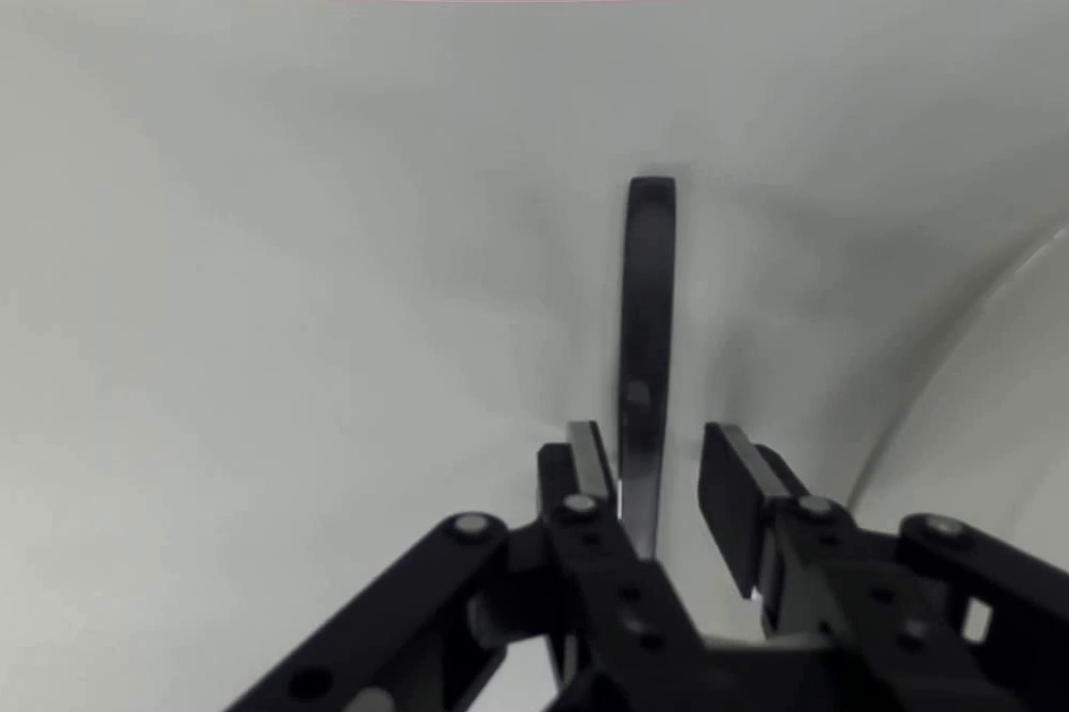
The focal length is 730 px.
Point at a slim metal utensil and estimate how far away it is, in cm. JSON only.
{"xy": [648, 288], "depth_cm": 16.1}
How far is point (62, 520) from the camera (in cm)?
18.9
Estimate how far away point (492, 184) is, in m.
0.162
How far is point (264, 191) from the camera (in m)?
0.165
